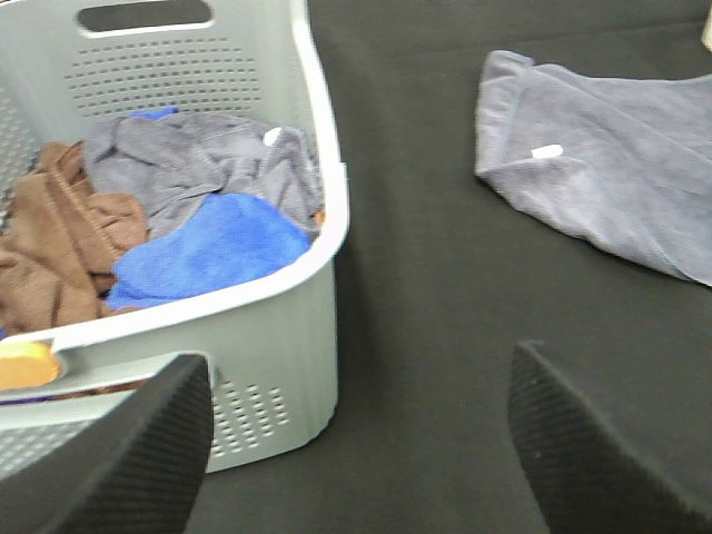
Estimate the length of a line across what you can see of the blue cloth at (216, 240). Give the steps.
Actual size ≈ 13.5 cm
Endpoints: (113, 269), (289, 221)
Apparent size = sqrt((289 - 113)^2 + (269 - 221)^2) = 182 px
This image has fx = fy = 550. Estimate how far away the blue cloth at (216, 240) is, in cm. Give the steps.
Distance = focal length * actual size / apparent size = 550 * 13.5 / 182 = 40.8 cm
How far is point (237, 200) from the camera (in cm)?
44.7
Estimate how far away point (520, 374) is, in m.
0.113
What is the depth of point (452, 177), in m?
0.547
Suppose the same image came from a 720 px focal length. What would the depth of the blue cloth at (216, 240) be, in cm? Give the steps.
Distance = focal length * actual size / apparent size = 720 * 13.5 / 182 = 53.4 cm
